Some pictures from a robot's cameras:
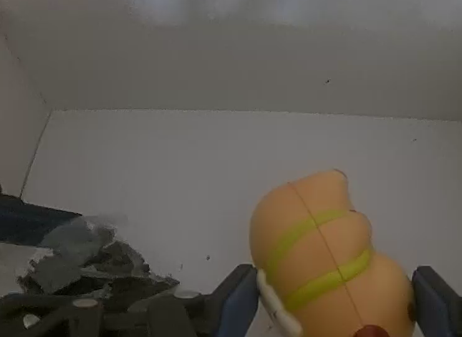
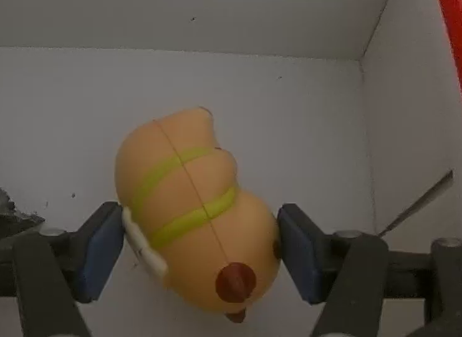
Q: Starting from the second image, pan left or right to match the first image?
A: Left
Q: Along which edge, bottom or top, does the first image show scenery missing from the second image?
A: Top
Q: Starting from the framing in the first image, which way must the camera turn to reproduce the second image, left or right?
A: Right
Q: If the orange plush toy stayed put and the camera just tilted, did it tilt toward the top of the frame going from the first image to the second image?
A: No
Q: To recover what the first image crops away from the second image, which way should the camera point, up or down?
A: Down
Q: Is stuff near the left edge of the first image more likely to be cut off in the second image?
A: Yes
